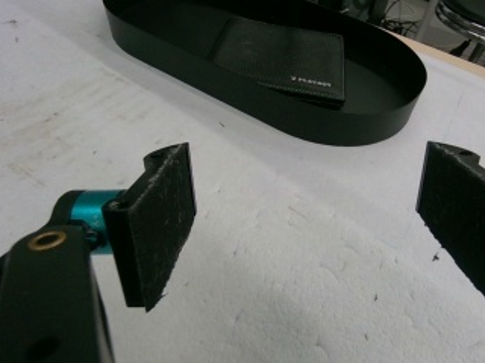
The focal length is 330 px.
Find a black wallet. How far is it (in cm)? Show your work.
Position in the image: (288, 56)
Edge pixels: (216, 41), (343, 73)
Span in the image = sqrt((343 - 216)^2 + (73 - 41)^2) = 131 px
Actual span: about 10.9 cm
Distance from the camera = focal length * actual span / span in the image = 330 * 10.9 / 131 = 27.5 cm
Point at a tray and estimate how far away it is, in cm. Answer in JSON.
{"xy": [165, 31], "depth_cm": 31.4}
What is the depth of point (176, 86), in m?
0.257
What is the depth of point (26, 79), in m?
0.241
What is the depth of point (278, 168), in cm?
21.3
